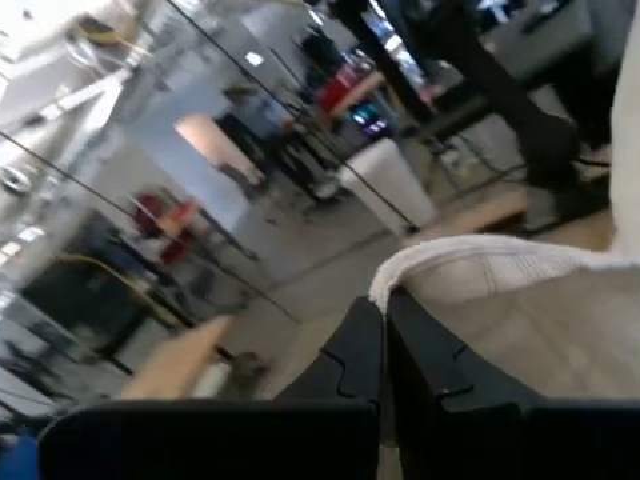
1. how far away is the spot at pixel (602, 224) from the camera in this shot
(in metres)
roughly 0.65 metres
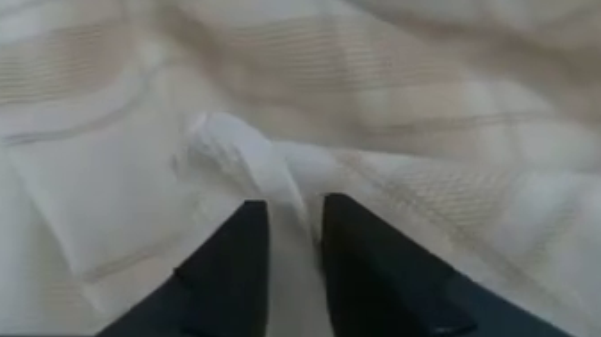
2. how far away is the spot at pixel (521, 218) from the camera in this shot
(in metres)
roughly 0.13 metres
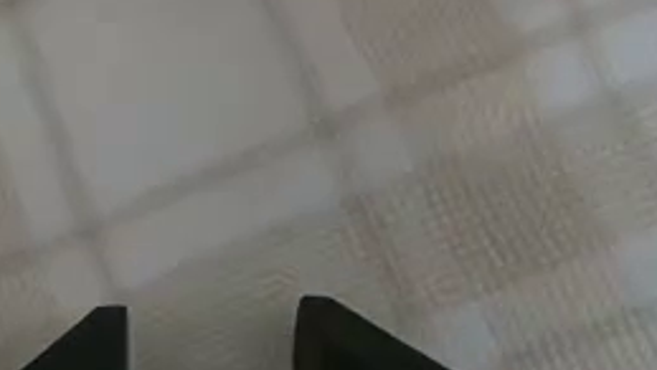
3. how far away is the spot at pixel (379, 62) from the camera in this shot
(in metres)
roughly 0.12 metres
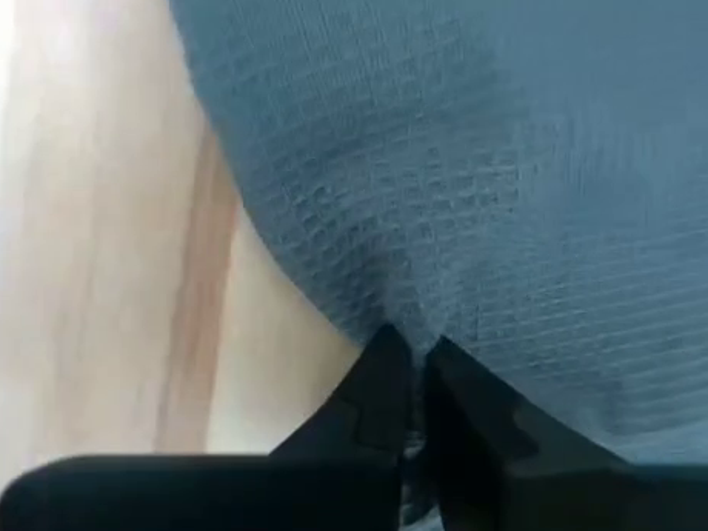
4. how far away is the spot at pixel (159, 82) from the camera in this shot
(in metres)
roughly 0.10 metres
